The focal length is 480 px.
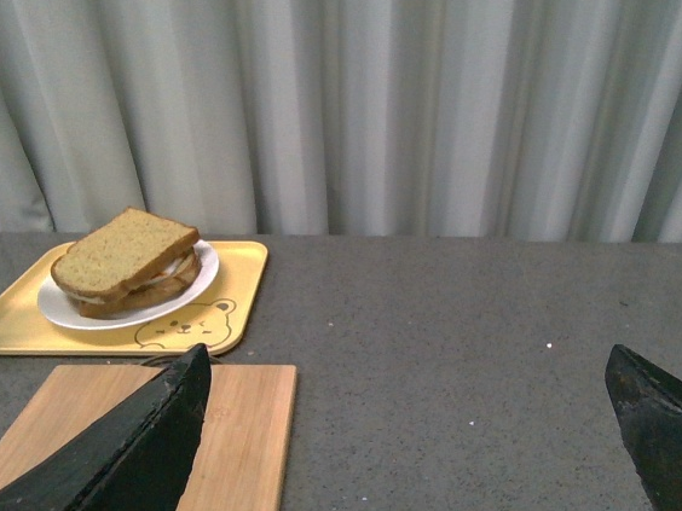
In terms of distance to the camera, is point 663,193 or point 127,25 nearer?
point 127,25

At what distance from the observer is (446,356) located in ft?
1.653

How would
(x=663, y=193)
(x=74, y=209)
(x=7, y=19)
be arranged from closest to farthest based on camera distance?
(x=7, y=19) → (x=663, y=193) → (x=74, y=209)

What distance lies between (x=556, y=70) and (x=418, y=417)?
0.481m

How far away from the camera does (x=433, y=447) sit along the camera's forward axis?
16.09 inches

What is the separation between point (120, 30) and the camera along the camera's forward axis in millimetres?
619

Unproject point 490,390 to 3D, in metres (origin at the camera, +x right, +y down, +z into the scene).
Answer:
(0.144, 0.131, 0.461)

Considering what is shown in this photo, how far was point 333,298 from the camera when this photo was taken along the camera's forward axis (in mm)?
602

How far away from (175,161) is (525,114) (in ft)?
1.638

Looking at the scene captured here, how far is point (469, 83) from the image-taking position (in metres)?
0.630

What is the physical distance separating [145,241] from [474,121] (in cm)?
44.8

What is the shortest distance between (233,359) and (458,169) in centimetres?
40.9

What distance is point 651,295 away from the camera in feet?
1.929

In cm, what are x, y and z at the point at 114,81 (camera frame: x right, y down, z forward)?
(-30.8, -23.7, 65.9)

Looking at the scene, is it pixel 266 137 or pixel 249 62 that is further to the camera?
pixel 266 137

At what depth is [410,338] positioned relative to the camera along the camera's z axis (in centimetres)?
53.0

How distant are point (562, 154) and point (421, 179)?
0.201 meters

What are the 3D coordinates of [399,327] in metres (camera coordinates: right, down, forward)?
(0.067, 0.082, 0.548)

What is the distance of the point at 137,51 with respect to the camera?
0.622 metres

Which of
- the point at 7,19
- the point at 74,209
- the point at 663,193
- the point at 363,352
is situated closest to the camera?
the point at 363,352

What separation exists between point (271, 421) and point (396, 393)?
0.407ft

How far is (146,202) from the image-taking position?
754 mm

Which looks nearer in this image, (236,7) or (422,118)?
(236,7)
